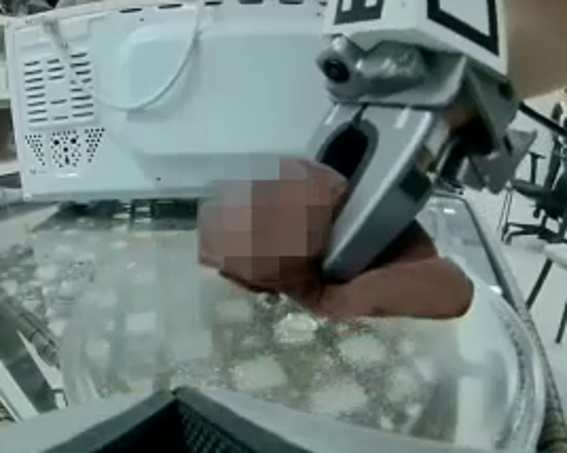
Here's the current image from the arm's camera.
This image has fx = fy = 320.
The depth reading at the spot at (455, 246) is 34.4 centimetres.
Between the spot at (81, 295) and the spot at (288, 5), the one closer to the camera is the spot at (81, 295).
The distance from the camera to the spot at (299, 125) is 34.4 centimetres.
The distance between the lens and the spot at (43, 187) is 33.2 centimetres.
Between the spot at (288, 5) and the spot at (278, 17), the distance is 2.1 centimetres.
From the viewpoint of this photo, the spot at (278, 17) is 32.7 centimetres away.
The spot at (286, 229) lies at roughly 17.1 centimetres from the camera.
